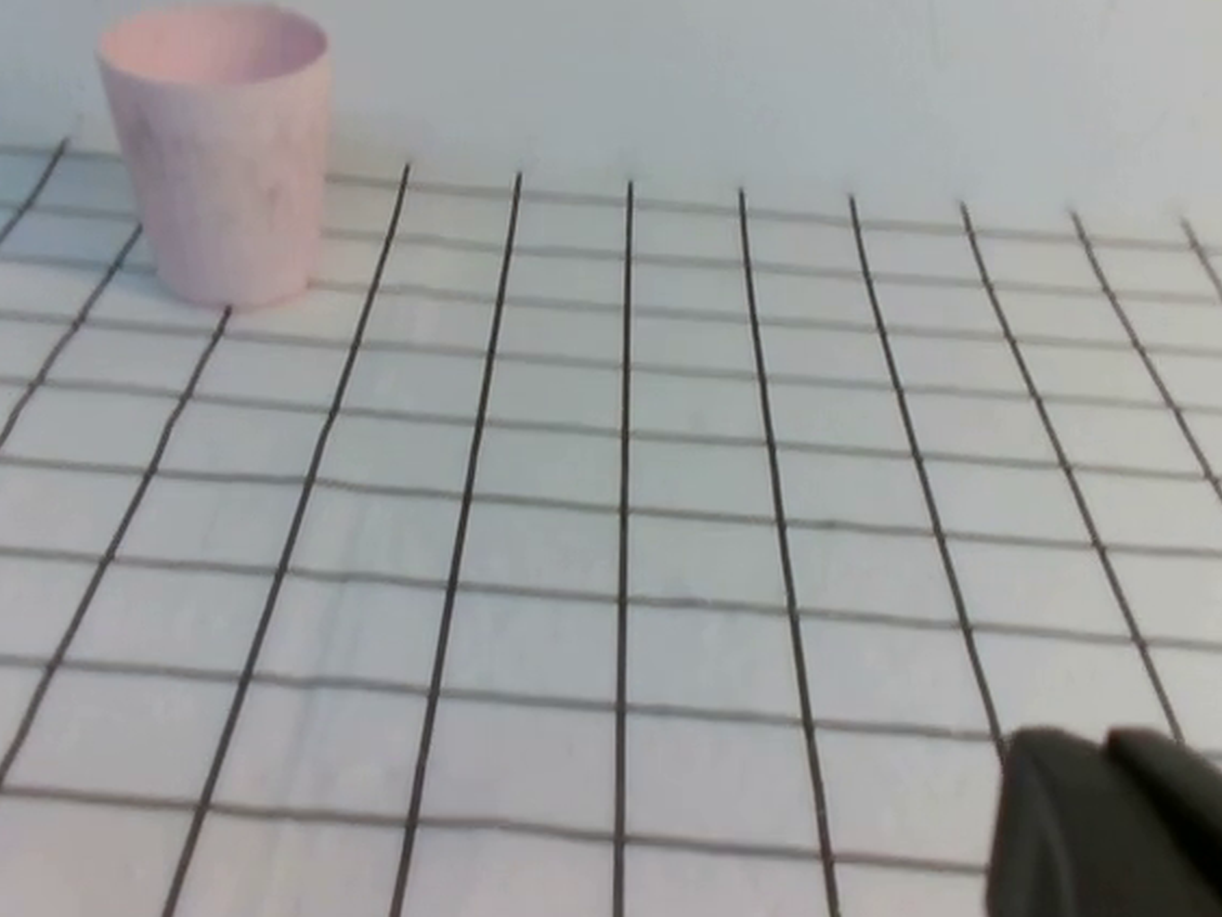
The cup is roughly 6.4 cm across.
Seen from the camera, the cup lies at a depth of 41.9 cm.
